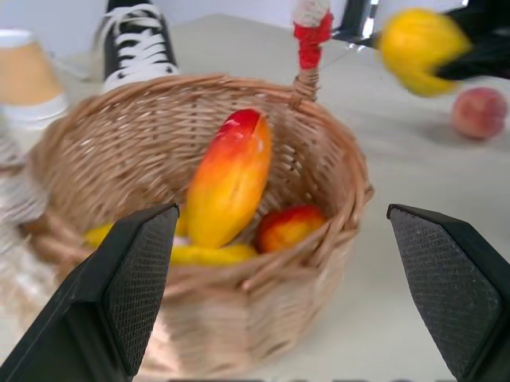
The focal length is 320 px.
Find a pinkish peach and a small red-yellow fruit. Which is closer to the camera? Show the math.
Pinkish peach: pixel (477, 112), depth ≈ 37.8 cm
Small red-yellow fruit: pixel (289, 226), depth ≈ 20.4 cm
Compare the depths: 20.4 < 37.8
Closer to the camera: small red-yellow fruit
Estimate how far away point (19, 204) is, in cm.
12.4
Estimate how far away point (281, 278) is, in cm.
13.1
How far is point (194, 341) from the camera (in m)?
0.154
